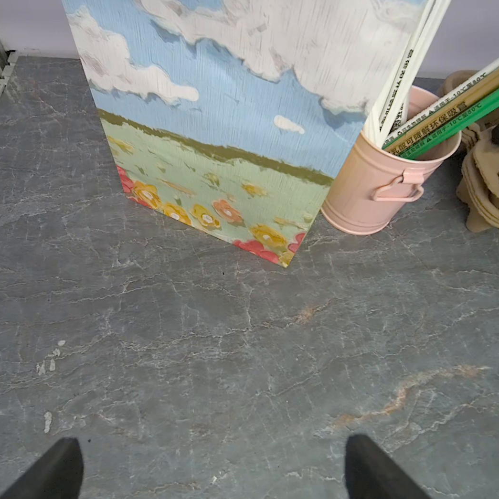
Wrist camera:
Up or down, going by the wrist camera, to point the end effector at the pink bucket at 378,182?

Up

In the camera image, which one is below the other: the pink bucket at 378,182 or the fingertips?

The fingertips

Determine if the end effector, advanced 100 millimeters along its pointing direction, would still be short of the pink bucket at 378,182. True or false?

True

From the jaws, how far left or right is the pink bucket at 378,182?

Right: 166 millimeters

